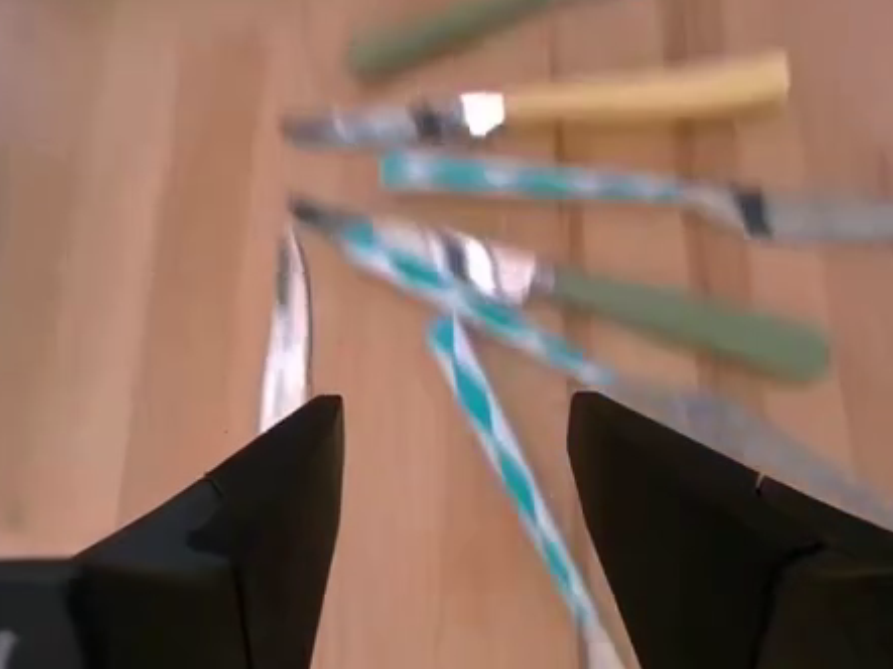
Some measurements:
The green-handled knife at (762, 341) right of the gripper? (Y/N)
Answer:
Y
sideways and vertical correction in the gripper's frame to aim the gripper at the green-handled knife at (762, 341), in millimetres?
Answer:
126 mm right, 34 mm down
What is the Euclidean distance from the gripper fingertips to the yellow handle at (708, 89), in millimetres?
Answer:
approximately 234 mm
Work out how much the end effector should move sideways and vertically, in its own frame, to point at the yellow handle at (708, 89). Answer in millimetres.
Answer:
121 mm right, 53 mm up
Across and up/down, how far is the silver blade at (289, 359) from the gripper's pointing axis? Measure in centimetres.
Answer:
5.6 cm left, 5.8 cm down
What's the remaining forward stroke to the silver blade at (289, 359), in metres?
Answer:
approximately 0.165 m
